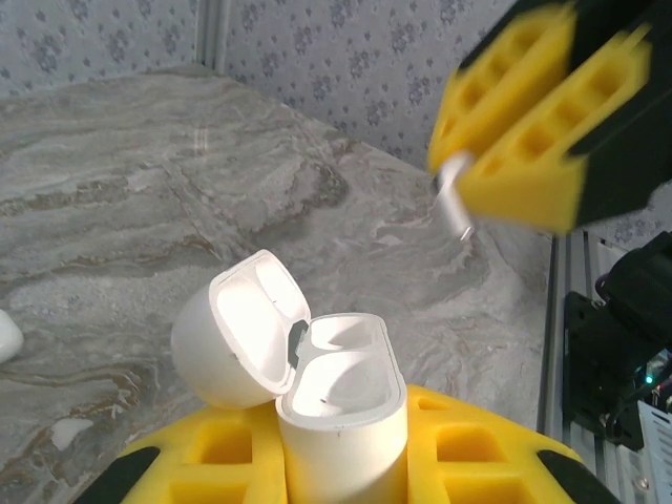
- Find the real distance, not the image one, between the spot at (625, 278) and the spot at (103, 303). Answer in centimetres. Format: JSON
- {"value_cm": 44.7}
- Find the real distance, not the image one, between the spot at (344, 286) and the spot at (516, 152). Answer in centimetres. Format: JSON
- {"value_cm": 30.6}
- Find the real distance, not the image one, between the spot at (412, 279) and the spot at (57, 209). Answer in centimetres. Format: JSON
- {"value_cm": 36.5}
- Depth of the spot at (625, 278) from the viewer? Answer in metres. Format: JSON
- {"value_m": 0.365}
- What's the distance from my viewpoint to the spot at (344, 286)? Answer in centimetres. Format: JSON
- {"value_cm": 42.2}
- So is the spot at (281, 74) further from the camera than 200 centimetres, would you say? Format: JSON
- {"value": false}
